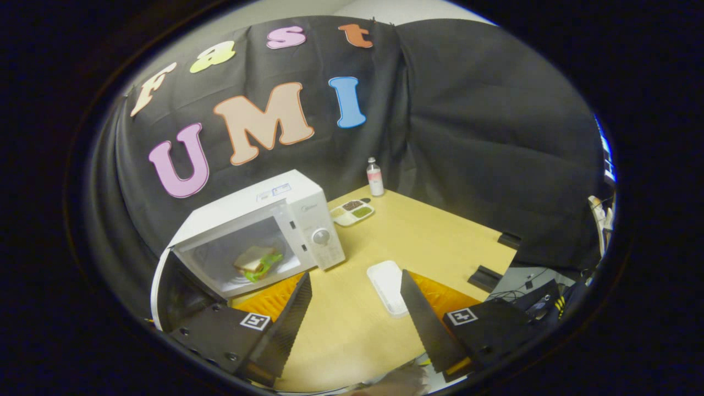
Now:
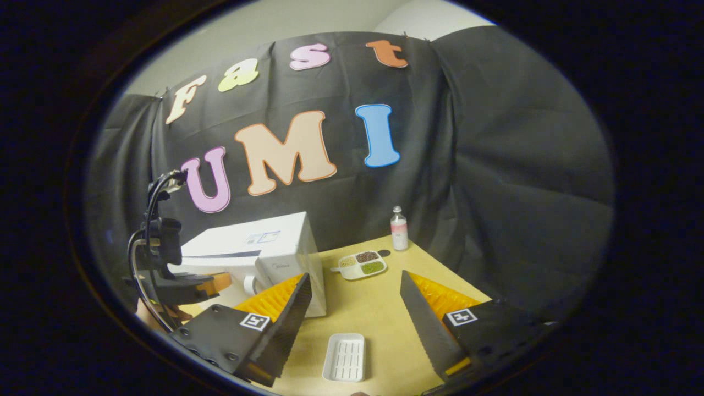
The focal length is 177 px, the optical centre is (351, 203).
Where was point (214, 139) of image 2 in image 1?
[187, 118]
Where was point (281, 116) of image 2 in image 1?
[260, 89]
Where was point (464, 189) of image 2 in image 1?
[420, 145]
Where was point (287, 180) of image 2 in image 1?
[269, 145]
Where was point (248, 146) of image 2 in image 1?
[228, 117]
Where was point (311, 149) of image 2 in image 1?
[291, 116]
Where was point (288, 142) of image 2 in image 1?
[269, 110]
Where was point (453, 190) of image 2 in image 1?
[410, 147]
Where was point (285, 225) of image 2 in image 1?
[288, 179]
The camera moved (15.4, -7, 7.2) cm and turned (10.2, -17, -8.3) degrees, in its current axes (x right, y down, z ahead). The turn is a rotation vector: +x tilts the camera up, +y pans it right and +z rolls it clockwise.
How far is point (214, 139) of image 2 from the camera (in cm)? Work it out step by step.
Same point in image 1: (187, 118)
Lens distortion: too large to triangulate
Estimated depth: about 53.8 cm
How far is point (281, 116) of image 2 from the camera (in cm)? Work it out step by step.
Same point in image 1: (260, 89)
Lens distortion: too large to triangulate
Estimated depth: about 57.2 cm
